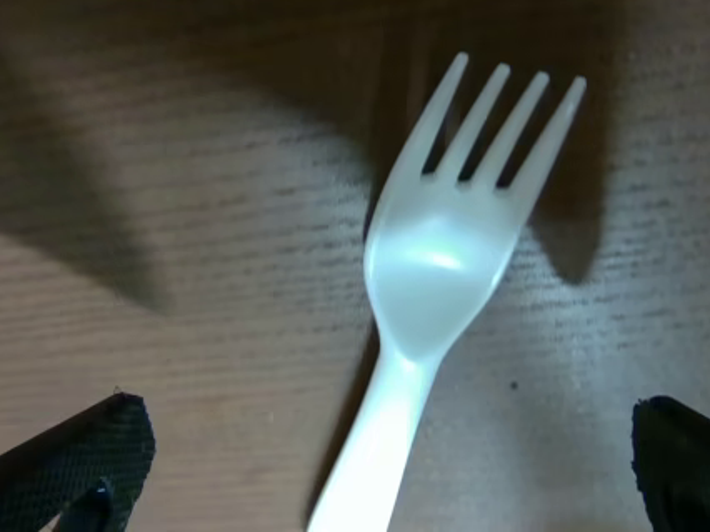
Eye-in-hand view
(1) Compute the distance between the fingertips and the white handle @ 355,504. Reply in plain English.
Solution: The fingertips are 0.067 meters from the white handle @ 355,504.
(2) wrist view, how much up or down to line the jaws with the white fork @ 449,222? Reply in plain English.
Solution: Offset is 0.032 meters up.
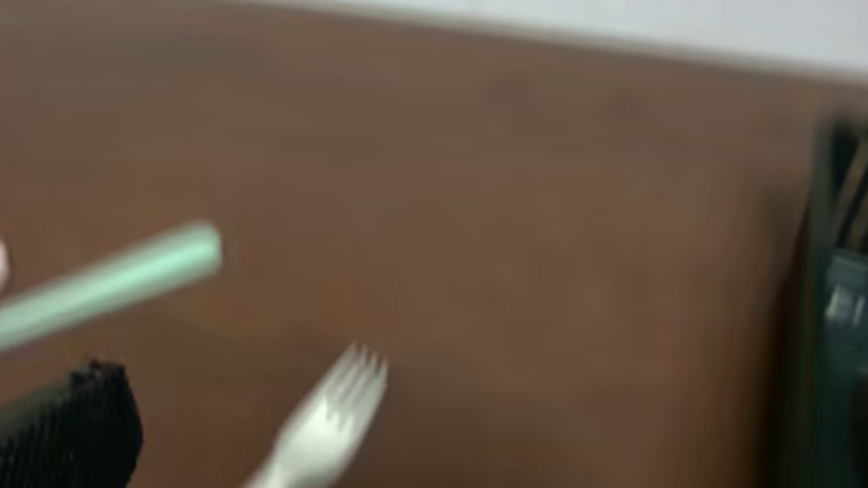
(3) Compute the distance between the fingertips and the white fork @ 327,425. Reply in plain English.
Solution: The fingertips are 0.238 meters from the white fork @ 327,425.
